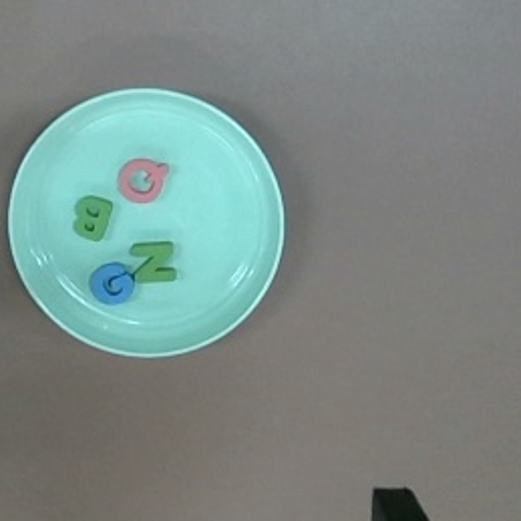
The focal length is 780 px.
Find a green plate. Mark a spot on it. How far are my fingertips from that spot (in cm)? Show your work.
Where the fingertips would meet: at (142, 503), depth ≈ 16.4 cm
Green plate: at (145, 258), depth ≈ 58.5 cm
Ahead = object depth − fingertip depth = 58.5 − 16.4 = 42.1 cm
Right of the fingertips ≈ -2.5 cm
Down from the fingertips ≈ -3.1 cm
Straight-line distance = √(ahead² + right² + down²) = √(42.1² + (-2.5)² + (-3.1)²) = 42.3 cm
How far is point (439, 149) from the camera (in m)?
0.569
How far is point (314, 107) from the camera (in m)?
0.565
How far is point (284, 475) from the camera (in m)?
0.628
